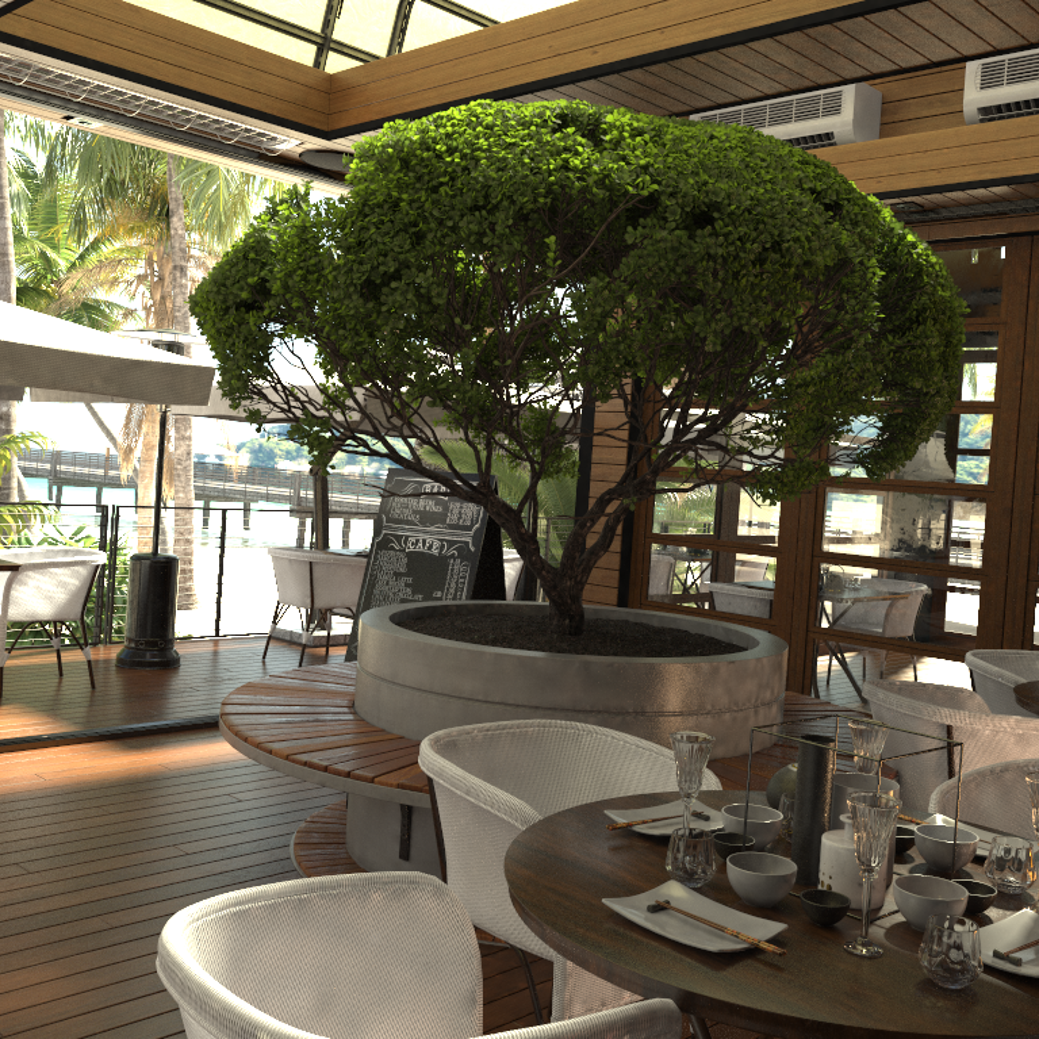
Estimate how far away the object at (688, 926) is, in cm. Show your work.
Endpoints: (603, 900), (786, 927)
True size ≈ 28.2 cm
Size in pixels = √((786 − 603)² + (927 − 900)²) = 185 px
Focal length ≈ 1200 px
Depth = focal length × true size / size in pixels = 1200 × 28.2 / 185 = 182.9 cm
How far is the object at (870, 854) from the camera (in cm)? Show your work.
Endpoints: (876, 790), (871, 958)
True size ≈ 25.2 cm
Size in pixels = √((876 − 871)² + (958 − 790)²) = 168 px
Depth = focal length × true size / size in pixels = 1200 × 25.2 / 168 = 180.0 cm
